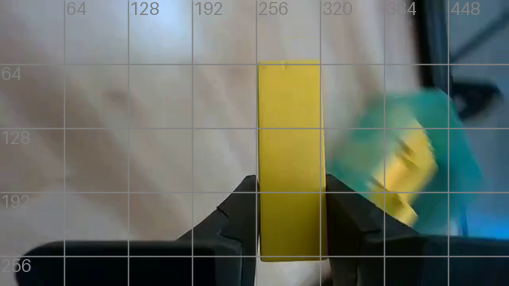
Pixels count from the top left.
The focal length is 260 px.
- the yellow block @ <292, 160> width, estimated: 24 mm
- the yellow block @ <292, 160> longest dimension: 72 mm
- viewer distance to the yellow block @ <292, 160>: 94 mm
